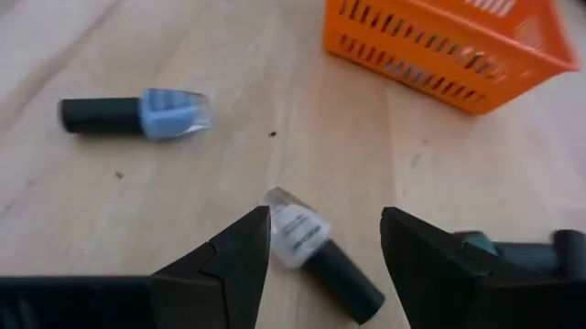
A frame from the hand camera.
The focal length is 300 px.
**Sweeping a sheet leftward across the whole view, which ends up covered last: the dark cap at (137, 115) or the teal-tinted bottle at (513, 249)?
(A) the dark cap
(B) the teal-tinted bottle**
(A)

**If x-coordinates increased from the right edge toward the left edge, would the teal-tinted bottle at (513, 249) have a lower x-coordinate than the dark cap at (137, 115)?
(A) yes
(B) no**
(A)

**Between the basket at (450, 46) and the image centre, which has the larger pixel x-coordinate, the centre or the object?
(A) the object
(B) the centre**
(A)

